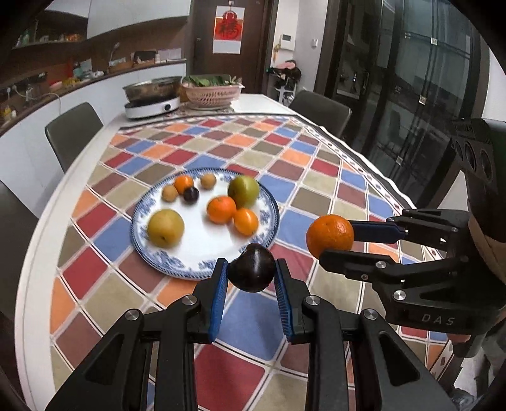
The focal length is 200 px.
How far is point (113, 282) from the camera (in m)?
0.19
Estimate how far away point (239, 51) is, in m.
1.71
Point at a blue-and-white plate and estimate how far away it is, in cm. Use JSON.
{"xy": [269, 202], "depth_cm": 30.2}
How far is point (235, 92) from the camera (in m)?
0.68
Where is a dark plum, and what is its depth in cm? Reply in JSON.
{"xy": [252, 268], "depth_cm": 10.9}
